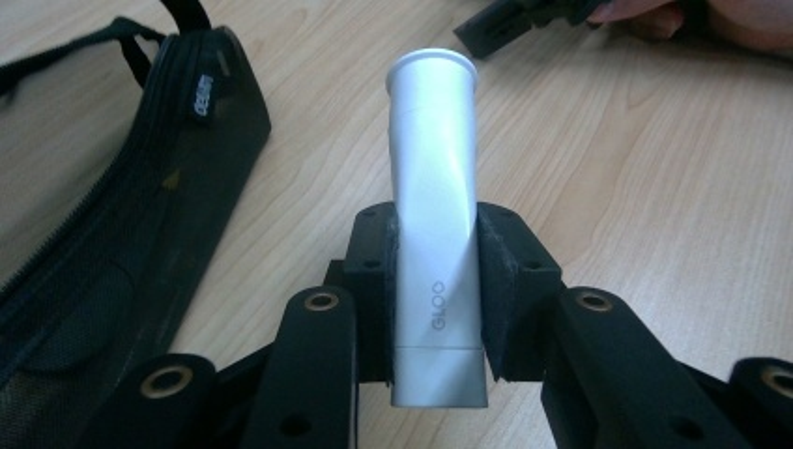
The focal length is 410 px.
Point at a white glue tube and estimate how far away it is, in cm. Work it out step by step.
Position in the image: (434, 216)
Opposite edges: (399, 228), (475, 227)
Apparent size = sqrt((475 - 399)**2 + (228 - 227)**2) = 76 px
Physical size ~ 1.9 cm
Distance from the camera = focal length * physical size / apparent size = 410 * 1.9 / 76 = 10.2 cm
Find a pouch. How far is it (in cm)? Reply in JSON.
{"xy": [120, 225], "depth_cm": 11.1}
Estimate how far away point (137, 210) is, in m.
0.115
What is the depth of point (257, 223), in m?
0.197
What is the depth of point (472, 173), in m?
0.113
